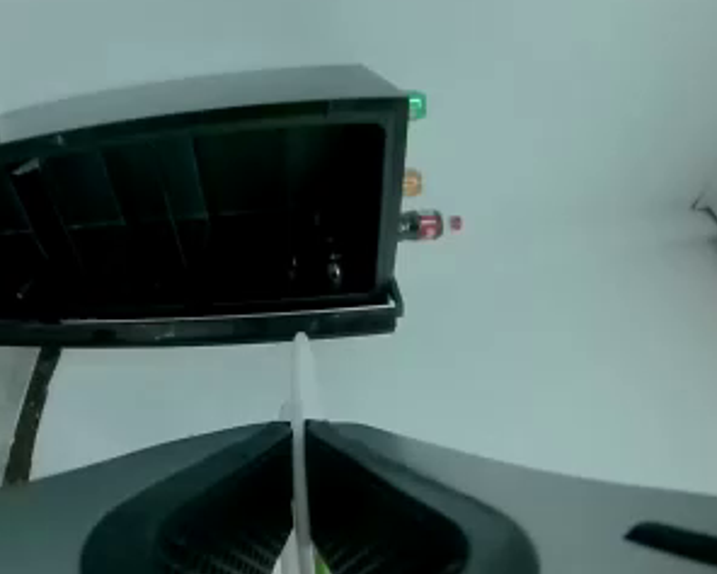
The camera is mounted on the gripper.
Prompt: Can you tell if the open fridge at [156, 224] is closer to the camera than the spot at [115, 342]? Reply YES or NO.
Response: NO

Prompt: closer to camera: the spot at [366, 37] or the spot at [156, 432]?
Response: the spot at [366, 37]

Prompt: Report the depth value at the spot at [333, 379]. Use m.
Response: 0.996 m

Prompt: Checking: how far is the open fridge at [156, 224] from the spot at [366, 37]? Use m.
Response: 0.699 m

Prompt: Depth estimate for the spot at [509, 158], please. Use m.
Response: 0.981 m

